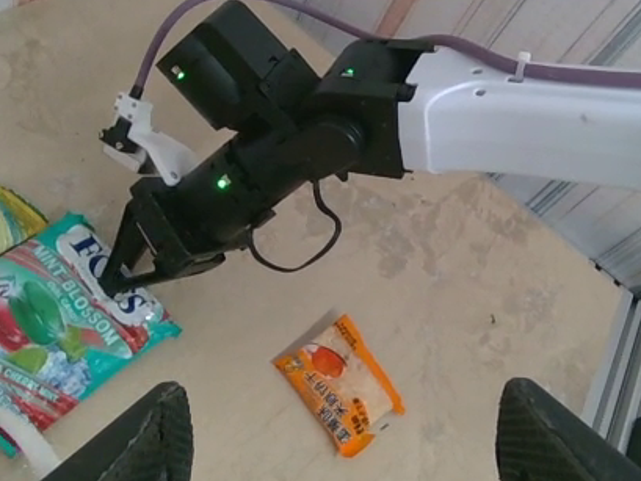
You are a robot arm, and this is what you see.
> i need the depth for the spot at pixel (364, 428)
In cm, please.
50.7
> At what distance from the camera does the spot at pixel (436, 331) appear, in cm?
59.9
> how far is the spot at pixel (364, 428) from the spot at pixel (441, 127) in real life
In cm, please.
28.0
> Q: distance between the spot at pixel (137, 340) and the spot at pixel (436, 331), in cm?
28.3
> Depth reading at the spot at pixel (441, 127), in cm?
32.8
> how far is it the spot at pixel (431, 425) to the spot at pixel (185, 133)
In cm, please.
36.1
